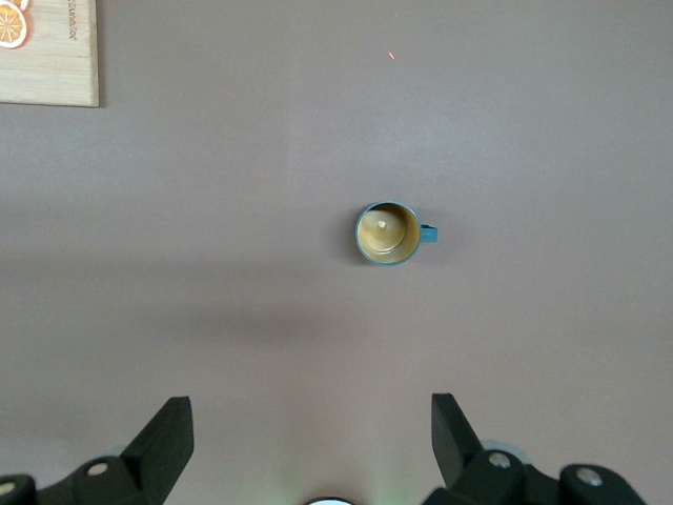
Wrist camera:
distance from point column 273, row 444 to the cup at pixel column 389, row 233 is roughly 39 centimetres
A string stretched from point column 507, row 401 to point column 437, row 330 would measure 16 centimetres.
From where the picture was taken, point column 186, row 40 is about 57 centimetres away.
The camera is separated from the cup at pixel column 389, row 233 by 60 centimetres.
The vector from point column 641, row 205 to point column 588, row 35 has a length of 25 centimetres.
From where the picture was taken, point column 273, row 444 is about 65 centimetres away.
